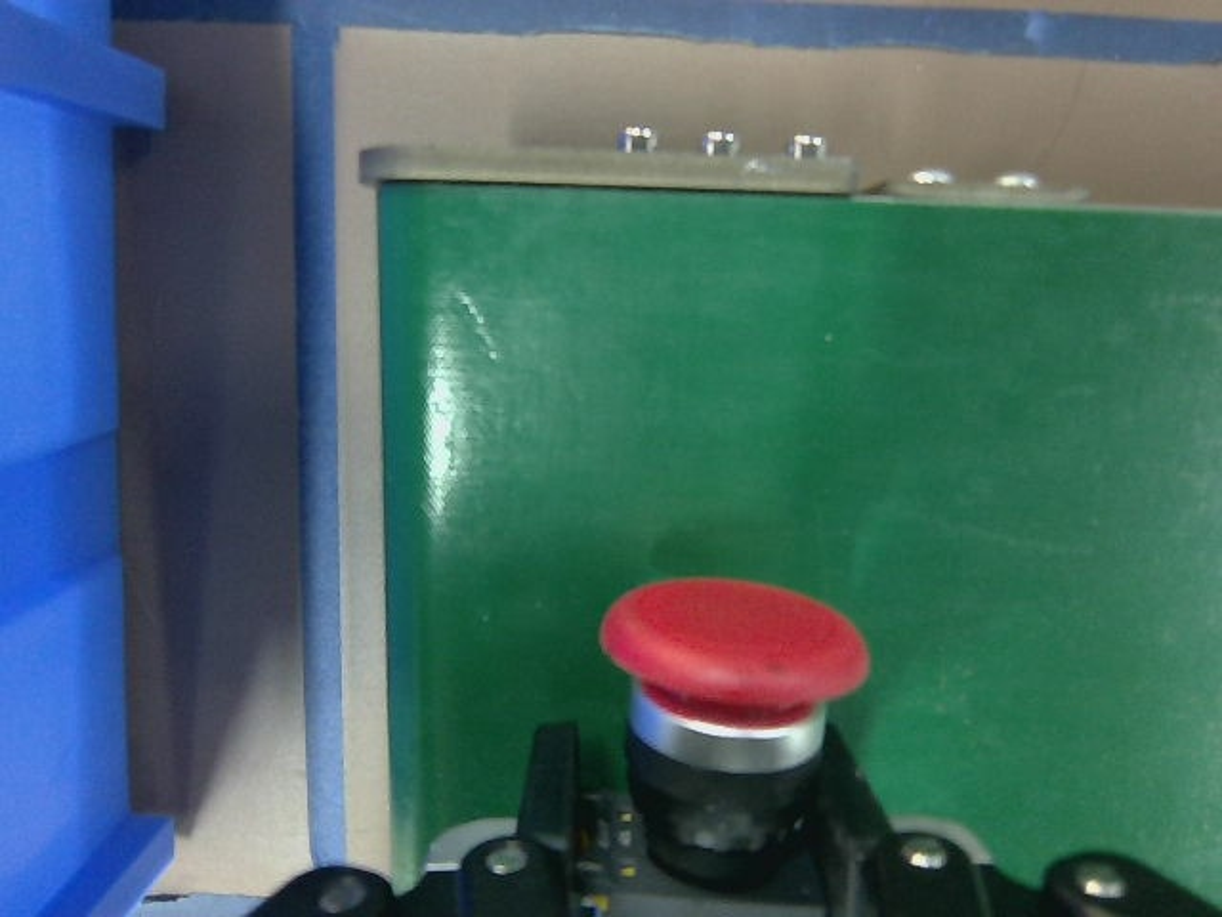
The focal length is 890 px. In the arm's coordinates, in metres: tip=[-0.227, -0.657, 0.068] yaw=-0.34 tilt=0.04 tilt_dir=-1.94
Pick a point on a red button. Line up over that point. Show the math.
Red button: at (728, 650)
Spot straight below the gripper: (684, 779)
Gap right in the picture ≈ 0.005 m
Gap up in the picture ≈ 0.034 m
Picture right, in the arm's axes = (cos(yaw), sin(yaw)) = (cos(-0.34), sin(-0.34)) = (0.943, -0.333)
Picture up, in the arm's axes = (-sin(yaw), cos(yaw)) = (0.333, 0.943)
Move = gap right × picture right + gap up × picture up = 0.005 × (0.943, -0.333) + 0.034 × (0.333, 0.943) = (0.016, 0.030) m
Target = tip + move = (-0.227, -0.657) + (0.016, 0.030) = (-0.211, -0.627) m
Length of the move = √(0.016² + 0.030²) = 0.034 m
Lined up before the move (within 0.02 m)? 0.034 ≥ 0.02, so no
